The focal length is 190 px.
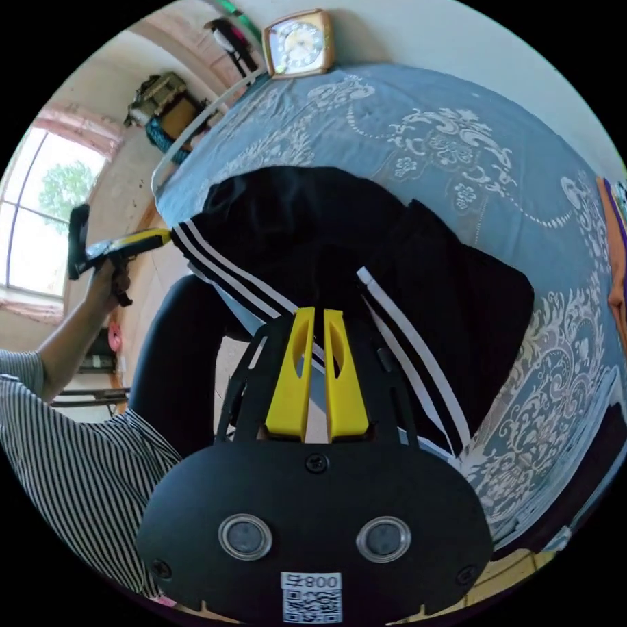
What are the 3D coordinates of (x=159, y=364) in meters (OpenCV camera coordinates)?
(-0.332, 0.108, 0.329)

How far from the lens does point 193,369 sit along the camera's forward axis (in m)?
0.379

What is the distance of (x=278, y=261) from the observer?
12.58 inches

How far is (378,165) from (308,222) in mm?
193

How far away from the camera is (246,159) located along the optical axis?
45.8 cm

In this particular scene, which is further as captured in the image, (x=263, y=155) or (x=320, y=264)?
(x=263, y=155)

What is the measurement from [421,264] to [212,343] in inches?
18.19

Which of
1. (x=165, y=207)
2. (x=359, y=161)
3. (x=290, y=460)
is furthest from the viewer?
(x=165, y=207)

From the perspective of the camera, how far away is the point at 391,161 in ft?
0.958

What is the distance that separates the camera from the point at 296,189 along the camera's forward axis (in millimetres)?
322

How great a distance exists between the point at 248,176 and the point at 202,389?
0.508 metres

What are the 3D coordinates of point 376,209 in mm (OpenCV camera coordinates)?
(98, -165, 270)

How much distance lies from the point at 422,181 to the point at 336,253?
21.8 centimetres

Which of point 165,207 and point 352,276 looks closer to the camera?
point 352,276

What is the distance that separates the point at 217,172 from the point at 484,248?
762mm

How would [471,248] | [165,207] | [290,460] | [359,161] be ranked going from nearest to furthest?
[290,460], [471,248], [359,161], [165,207]

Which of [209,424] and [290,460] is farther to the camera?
[209,424]

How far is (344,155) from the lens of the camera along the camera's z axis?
1.095 feet

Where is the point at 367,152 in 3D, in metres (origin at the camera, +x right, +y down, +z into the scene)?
(0.113, -0.341, 0.315)

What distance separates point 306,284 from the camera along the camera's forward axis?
0.291 metres

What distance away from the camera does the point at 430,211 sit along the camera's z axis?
0.718 ft

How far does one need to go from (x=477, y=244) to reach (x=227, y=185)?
55.0 cm

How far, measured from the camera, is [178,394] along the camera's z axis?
0.328m
